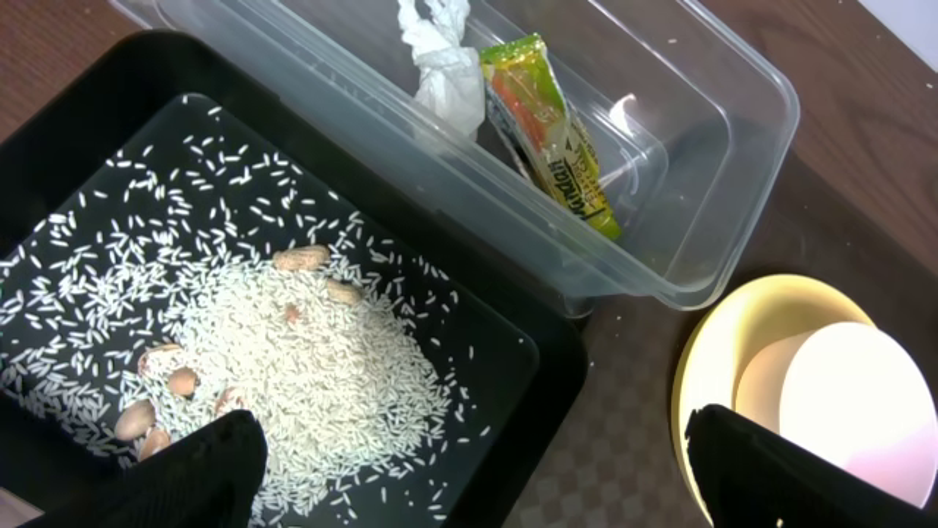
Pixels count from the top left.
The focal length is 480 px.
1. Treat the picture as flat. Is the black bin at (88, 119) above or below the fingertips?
Above
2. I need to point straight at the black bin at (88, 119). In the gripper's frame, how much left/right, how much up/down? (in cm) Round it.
Left by 18 centimetres; up by 4 centimetres
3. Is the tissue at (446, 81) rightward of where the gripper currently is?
Nope
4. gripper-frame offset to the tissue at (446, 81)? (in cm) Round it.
Left by 1 centimetre; up by 5 centimetres; forward by 20 centimetres
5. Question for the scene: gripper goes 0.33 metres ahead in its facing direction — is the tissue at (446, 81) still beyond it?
Nope
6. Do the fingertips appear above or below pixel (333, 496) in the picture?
Above
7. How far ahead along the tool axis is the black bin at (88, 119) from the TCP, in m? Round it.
0.15 metres
